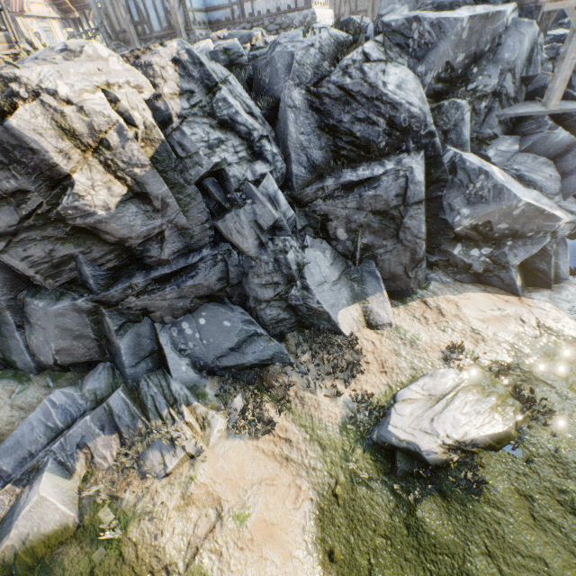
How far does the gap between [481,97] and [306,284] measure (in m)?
9.67

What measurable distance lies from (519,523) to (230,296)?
8.56m

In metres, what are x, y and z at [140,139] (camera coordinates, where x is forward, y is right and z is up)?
(6.54, -3.34, 3.36)

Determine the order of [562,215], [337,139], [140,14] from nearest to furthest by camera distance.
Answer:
[337,139], [562,215], [140,14]

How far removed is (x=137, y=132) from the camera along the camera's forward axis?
639 centimetres

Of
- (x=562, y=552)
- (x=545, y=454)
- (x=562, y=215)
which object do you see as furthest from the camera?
(x=562, y=215)

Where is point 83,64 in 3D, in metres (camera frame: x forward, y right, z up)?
(5.79, -4.12, 4.50)

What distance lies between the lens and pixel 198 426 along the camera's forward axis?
24.4 feet

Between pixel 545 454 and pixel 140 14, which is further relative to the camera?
pixel 140 14

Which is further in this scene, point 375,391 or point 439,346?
point 439,346

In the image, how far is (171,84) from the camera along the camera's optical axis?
692 cm

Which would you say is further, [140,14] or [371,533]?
[140,14]

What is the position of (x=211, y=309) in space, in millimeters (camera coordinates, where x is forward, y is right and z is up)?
(8703, -2298, -639)

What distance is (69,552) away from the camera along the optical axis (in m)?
5.62

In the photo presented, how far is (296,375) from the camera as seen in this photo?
8500 mm

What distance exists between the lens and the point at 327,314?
29.5 feet

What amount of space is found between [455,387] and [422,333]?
6.19 ft

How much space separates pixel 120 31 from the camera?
15305 mm

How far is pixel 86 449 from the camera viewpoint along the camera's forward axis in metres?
7.09

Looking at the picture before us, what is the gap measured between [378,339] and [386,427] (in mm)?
2737

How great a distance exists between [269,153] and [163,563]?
31.4ft

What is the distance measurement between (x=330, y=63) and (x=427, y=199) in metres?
5.29

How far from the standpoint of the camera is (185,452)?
6863 mm
